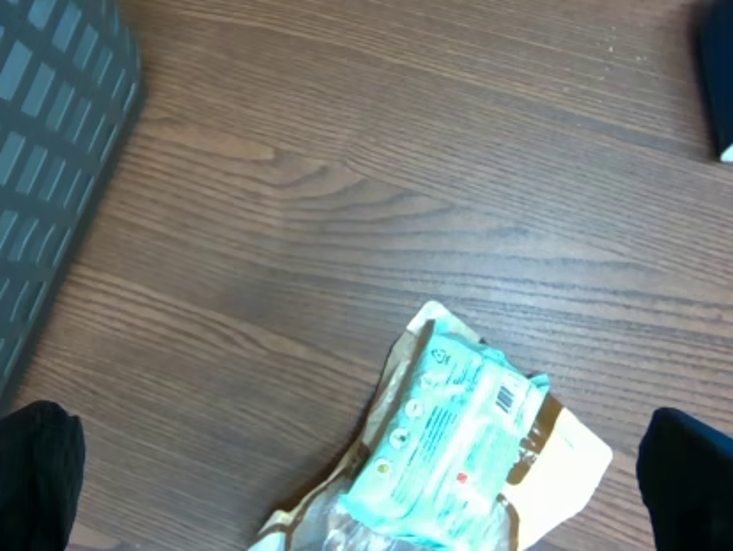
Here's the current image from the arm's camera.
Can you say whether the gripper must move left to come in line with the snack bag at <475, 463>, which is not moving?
no
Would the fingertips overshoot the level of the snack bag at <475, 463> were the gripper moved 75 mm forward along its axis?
no
